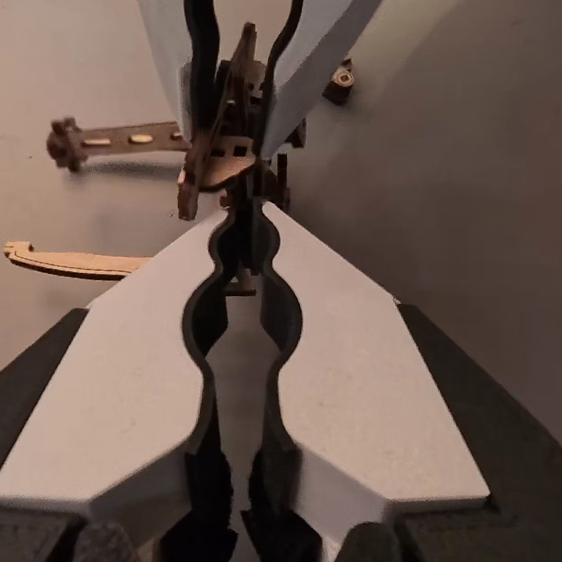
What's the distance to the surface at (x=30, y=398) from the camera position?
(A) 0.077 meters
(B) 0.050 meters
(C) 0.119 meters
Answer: A
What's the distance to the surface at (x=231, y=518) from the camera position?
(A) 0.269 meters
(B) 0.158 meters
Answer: B
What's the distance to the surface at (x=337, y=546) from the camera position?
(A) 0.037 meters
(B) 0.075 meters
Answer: B
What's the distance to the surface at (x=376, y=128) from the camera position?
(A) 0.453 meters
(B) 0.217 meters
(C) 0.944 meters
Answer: B
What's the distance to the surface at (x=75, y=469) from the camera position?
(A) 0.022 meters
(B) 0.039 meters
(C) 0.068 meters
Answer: C
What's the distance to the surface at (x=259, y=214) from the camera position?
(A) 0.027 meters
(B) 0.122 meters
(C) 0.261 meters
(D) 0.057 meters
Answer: B
